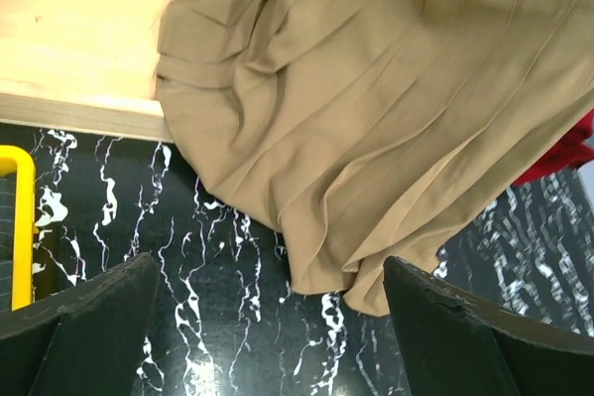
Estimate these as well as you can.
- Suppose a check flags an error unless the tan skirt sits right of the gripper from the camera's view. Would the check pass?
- Yes.
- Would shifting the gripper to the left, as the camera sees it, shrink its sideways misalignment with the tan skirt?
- No.
